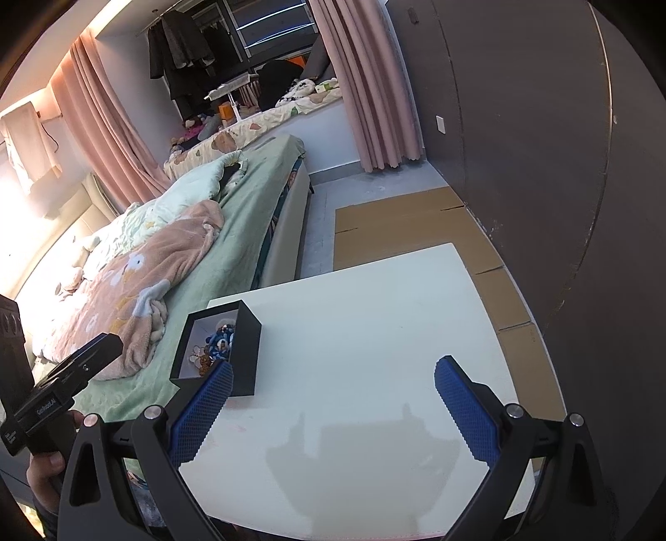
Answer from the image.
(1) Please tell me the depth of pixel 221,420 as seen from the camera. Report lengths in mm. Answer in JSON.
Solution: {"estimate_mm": 277}
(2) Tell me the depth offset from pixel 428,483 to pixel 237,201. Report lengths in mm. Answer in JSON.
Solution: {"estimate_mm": 640}
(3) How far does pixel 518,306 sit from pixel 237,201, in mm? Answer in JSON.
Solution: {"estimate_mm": 1022}
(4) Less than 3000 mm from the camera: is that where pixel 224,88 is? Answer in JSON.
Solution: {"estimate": true}
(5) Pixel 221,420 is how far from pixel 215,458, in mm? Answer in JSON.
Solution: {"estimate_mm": 54}
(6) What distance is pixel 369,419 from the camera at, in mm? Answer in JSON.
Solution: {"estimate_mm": 235}
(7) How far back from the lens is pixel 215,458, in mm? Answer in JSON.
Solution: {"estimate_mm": 239}
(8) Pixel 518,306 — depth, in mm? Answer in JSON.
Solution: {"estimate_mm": 686}
